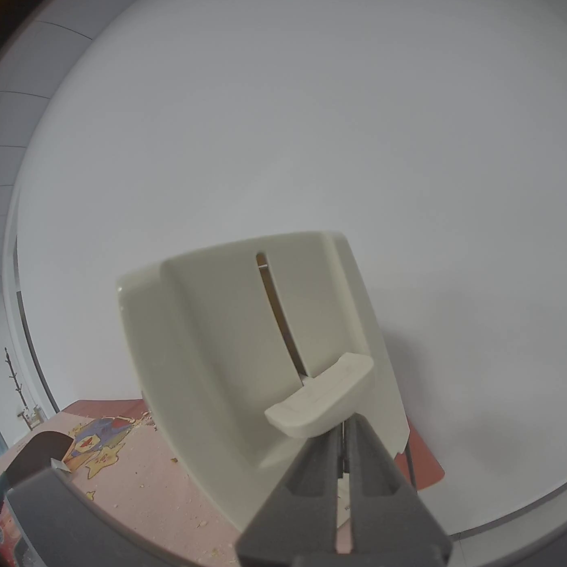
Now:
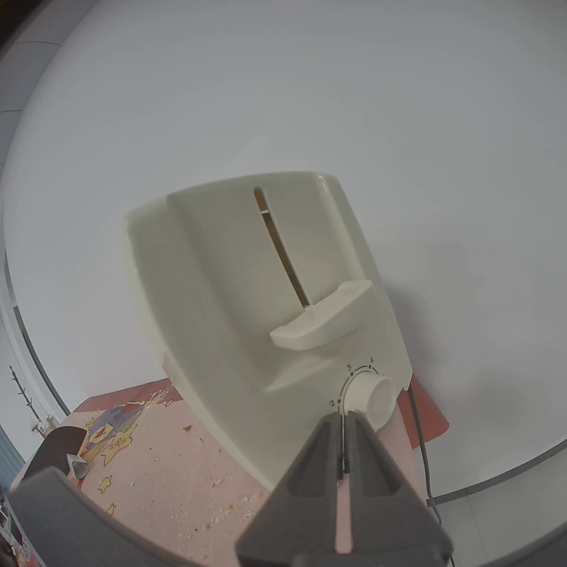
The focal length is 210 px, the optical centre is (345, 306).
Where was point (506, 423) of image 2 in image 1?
[504, 469]
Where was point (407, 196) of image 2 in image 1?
[414, 244]
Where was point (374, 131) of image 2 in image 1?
[384, 176]
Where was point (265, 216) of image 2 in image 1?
[266, 283]
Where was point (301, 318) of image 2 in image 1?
[299, 396]
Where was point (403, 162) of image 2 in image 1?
[412, 209]
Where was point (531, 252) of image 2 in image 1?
[535, 301]
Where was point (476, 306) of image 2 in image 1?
[478, 355]
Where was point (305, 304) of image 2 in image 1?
[303, 375]
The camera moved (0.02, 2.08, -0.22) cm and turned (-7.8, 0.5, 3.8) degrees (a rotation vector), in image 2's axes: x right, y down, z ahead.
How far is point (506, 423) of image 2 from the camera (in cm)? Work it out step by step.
Same point in image 1: (504, 469)
Lens distortion: too large to triangulate
Estimated depth ≈ 36.9 cm
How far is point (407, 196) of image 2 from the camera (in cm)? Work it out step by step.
Same point in image 1: (414, 244)
Lens distortion: too large to triangulate
Estimated depth ≈ 23.4 cm
